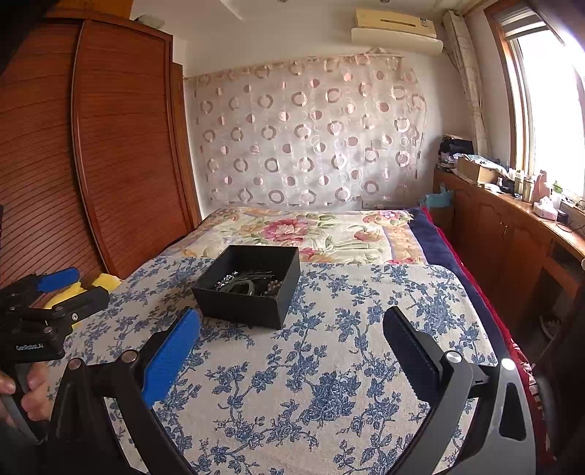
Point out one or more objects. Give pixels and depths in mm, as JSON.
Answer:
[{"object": "open black box", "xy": [248, 285], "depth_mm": 351}]

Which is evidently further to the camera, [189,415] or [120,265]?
[120,265]

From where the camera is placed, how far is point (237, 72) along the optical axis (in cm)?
168.3

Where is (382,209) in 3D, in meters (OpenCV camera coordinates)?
(0.898, -0.365, 2.063)

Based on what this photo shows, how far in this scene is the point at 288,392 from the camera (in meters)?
0.20

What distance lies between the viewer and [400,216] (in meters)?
1.31

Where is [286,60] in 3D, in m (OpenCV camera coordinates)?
(-0.042, -1.739, 1.579)

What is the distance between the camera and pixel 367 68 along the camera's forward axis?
4.879ft

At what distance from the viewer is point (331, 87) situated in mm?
1649

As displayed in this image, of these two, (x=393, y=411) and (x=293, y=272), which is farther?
(x=293, y=272)

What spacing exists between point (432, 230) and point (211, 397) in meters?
1.28

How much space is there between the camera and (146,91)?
83.6 cm

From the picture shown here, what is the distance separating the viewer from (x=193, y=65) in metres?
1.66

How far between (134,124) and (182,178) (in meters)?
0.53

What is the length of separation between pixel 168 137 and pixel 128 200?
0.51 metres

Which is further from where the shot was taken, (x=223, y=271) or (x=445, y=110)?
(x=445, y=110)

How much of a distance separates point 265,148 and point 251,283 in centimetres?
197.2

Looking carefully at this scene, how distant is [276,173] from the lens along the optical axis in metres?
2.12
